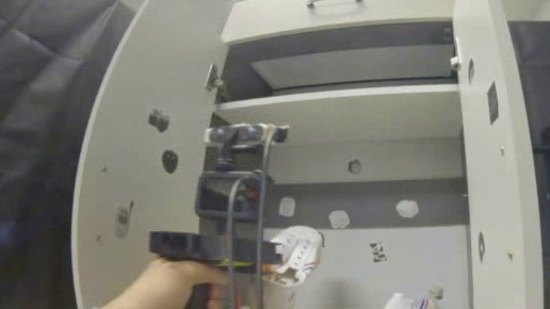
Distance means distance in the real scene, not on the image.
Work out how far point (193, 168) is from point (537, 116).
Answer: Approx. 0.973m
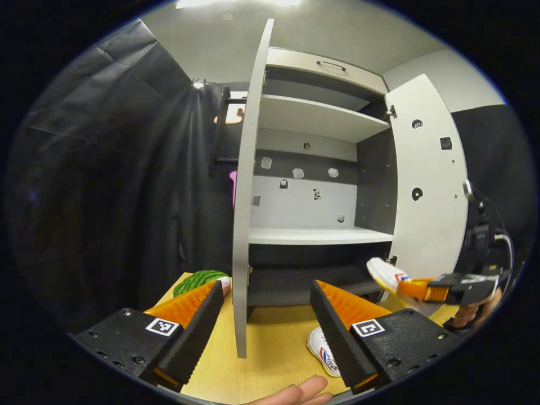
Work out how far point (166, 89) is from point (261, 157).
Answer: Approx. 0.727m
